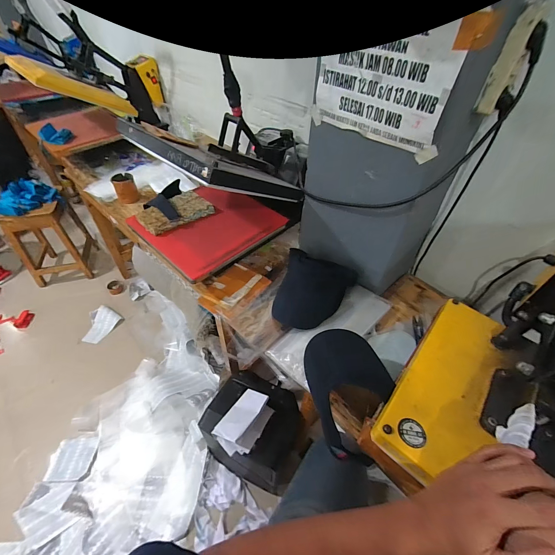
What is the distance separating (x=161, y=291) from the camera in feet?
5.22

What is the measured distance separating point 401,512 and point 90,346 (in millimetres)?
1663

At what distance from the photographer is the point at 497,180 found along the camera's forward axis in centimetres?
74.2

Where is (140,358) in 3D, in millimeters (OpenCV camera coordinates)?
(-743, 437, 1579)

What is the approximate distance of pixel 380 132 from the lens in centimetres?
61.3

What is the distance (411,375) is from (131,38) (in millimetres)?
1997

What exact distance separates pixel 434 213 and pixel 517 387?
20.56 inches

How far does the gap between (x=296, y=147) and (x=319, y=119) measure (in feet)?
1.00

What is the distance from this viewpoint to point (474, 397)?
518mm

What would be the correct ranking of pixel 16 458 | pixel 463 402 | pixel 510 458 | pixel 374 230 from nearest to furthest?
pixel 510 458
pixel 463 402
pixel 374 230
pixel 16 458

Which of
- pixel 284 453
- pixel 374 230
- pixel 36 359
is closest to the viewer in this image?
pixel 374 230

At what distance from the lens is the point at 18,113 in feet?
5.80

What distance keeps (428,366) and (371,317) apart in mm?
284

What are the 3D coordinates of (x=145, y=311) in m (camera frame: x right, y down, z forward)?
(-0.774, 0.198, 1.703)

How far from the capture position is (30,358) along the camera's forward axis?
1463 mm

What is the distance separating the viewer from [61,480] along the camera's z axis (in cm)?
114.2

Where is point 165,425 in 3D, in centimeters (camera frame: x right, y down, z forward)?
(-48.4, 63.7, 126.1)

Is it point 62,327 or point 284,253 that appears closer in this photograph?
point 284,253

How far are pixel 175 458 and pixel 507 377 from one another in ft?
3.93

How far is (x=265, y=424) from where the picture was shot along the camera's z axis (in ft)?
2.92

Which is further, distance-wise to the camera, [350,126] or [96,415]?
[96,415]

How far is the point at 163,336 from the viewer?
1615 millimetres
